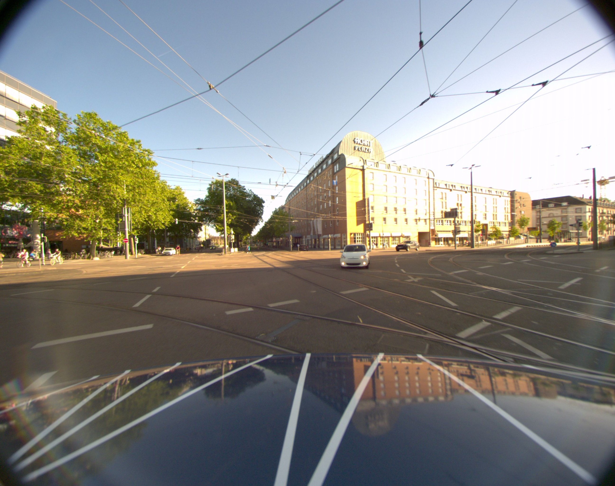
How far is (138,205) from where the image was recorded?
32.6 meters

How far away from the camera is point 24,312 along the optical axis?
5.90 m

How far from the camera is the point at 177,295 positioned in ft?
25.0

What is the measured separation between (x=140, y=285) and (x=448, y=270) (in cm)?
1542

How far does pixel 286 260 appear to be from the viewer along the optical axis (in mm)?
21028

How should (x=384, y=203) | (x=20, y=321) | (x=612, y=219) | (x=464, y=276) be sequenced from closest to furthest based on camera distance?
(x=20, y=321) → (x=464, y=276) → (x=612, y=219) → (x=384, y=203)

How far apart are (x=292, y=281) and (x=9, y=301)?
31.8ft

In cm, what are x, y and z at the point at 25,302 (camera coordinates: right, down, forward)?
(-940, 188, 717)

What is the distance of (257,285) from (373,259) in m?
14.9

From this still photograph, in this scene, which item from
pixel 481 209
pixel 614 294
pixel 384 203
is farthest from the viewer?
pixel 481 209

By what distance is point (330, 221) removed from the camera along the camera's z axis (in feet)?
194

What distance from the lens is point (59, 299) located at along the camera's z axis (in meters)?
7.27

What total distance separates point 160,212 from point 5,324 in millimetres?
43454

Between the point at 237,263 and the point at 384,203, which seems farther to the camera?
the point at 384,203

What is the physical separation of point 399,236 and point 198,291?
2231 inches

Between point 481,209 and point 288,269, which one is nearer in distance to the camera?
point 288,269

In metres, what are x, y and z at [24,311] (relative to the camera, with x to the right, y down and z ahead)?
(-7.88, 1.82, 5.99)

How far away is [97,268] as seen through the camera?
17.6 metres

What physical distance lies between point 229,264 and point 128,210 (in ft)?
82.4

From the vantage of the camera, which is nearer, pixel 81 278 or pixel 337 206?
pixel 81 278

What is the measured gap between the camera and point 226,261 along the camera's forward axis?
22.5 metres

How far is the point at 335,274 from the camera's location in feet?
36.4

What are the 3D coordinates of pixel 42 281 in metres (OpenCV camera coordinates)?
(-14.41, 1.93, 11.70)
